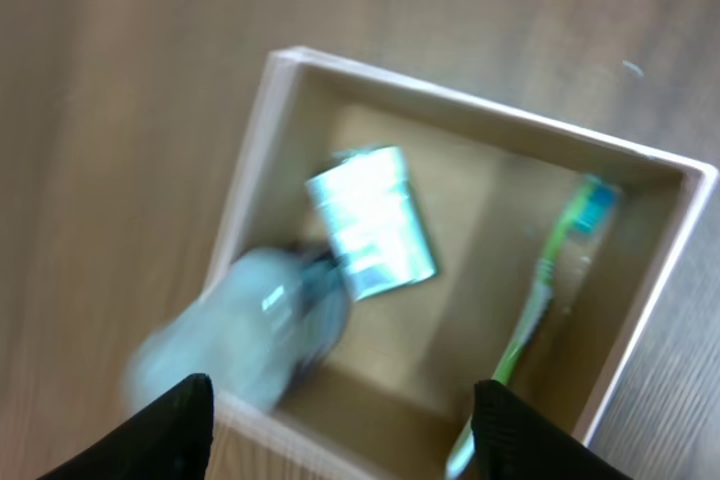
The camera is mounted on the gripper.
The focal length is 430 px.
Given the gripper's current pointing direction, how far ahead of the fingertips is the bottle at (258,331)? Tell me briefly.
The axial distance from the jaws to the bottle at (258,331) is 89 millimeters.
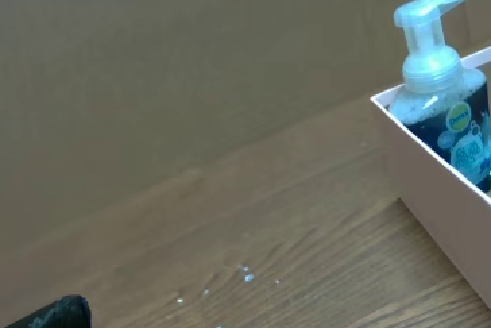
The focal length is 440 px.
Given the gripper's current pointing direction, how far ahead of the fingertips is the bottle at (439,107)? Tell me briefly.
The axial distance from the jaws to the bottle at (439,107) is 231 millimeters.
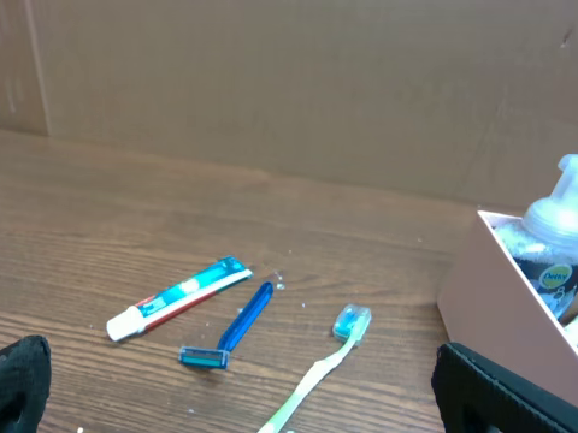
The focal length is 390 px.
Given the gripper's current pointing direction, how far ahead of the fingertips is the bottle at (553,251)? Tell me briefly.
The axial distance from the jaws to the bottle at (553,251) is 172 millimeters.
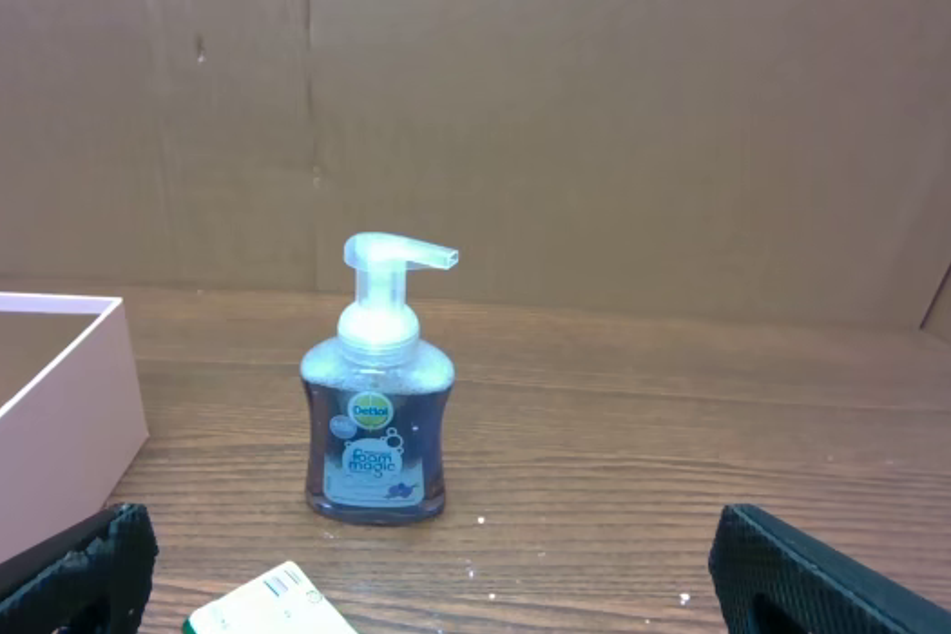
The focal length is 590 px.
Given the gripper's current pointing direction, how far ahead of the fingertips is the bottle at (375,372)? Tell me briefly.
The axial distance from the jaws to the bottle at (375,372) is 192 millimeters.
